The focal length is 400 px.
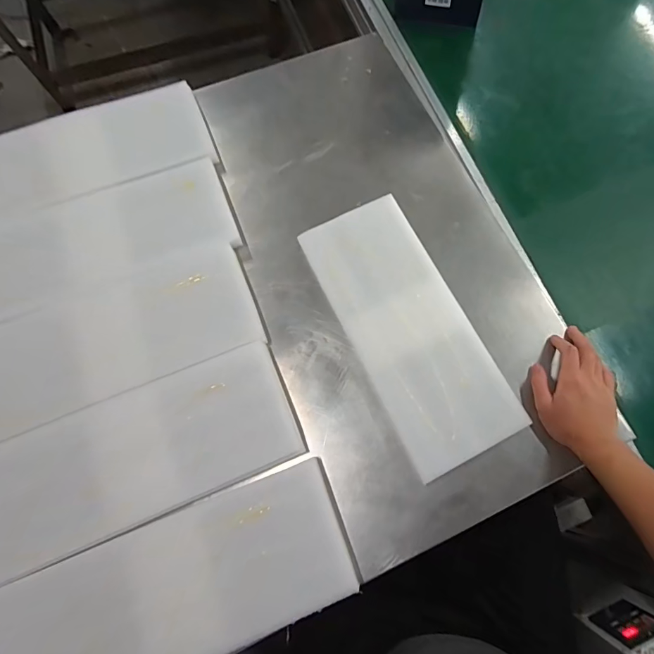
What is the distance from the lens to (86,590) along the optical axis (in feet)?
1.620

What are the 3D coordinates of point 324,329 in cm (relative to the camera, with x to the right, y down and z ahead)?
(0.0, 0.5, 57.7)

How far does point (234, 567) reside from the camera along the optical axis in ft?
1.580

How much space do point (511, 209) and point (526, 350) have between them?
24.6cm

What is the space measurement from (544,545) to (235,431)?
444 millimetres

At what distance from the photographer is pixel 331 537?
1.541 ft

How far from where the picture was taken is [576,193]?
64.1 centimetres

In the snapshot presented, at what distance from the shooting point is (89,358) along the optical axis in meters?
0.584

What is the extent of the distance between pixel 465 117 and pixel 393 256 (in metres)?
0.360

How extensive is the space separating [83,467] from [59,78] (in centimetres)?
178.0

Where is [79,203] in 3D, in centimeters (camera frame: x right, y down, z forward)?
(-35.5, -17.9, 65.1)

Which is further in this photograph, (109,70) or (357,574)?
(109,70)

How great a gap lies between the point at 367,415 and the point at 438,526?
16.1cm

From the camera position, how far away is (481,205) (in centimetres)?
62.6

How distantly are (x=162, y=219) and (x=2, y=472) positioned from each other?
0.374 meters

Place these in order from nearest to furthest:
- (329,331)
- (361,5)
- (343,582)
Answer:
(343,582)
(329,331)
(361,5)

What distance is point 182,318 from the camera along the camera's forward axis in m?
0.602

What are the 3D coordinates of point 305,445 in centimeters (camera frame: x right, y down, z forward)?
(-2.4, 15.5, 52.6)

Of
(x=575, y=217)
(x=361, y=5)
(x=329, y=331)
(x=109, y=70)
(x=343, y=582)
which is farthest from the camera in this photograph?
(x=109, y=70)

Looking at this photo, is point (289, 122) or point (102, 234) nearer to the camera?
point (102, 234)

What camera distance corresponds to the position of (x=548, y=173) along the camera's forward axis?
0.662 metres

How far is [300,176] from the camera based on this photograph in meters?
0.678

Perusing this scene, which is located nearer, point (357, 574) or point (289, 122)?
point (357, 574)
